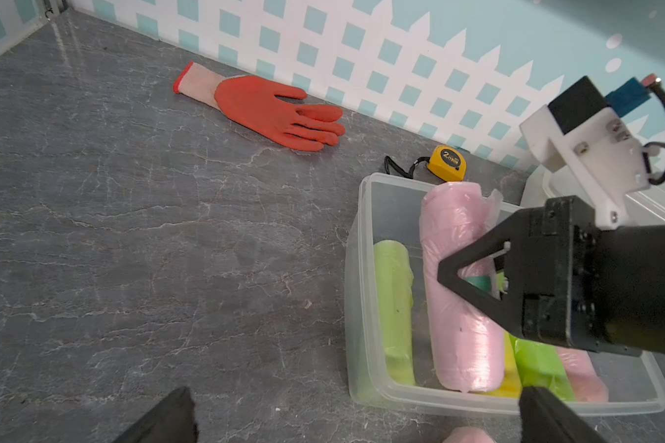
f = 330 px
Q1. What is the lateral distance, with direction, from the gripper tips to the storage box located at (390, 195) (centimeters)? Format: JSON Count right as positive.
A1. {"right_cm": 3.9}

Q2. Fingertips: closer than 10 cm to the green roll located at (393, 269)? Format: JSON
A2. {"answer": false}

Q3. Looking at the image, how far left or right of the fingertips is the glove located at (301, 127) (centimeters)? Format: JSON Use signs: + is right.
A3. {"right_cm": -7.2}

